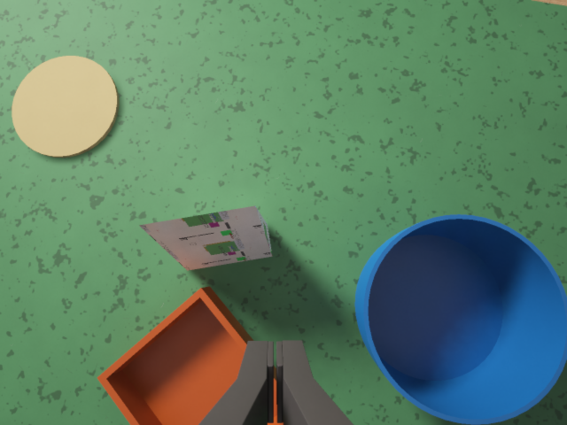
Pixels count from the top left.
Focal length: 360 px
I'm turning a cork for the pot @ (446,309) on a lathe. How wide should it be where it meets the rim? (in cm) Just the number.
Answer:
11.8
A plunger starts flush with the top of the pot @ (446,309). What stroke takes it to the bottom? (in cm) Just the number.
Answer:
6.1
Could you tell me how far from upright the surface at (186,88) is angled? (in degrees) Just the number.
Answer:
90
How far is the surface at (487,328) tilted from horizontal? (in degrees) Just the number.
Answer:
0
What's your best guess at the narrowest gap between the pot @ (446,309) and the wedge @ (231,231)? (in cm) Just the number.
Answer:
7.1
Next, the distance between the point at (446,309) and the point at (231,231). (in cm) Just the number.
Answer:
17.6
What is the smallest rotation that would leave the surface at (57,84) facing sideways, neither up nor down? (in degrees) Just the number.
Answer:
90
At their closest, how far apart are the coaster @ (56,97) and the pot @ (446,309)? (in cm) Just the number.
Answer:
24.6
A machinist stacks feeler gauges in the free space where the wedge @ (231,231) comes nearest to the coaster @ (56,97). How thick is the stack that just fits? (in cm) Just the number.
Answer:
11.5
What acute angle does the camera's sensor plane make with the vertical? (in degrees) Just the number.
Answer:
80
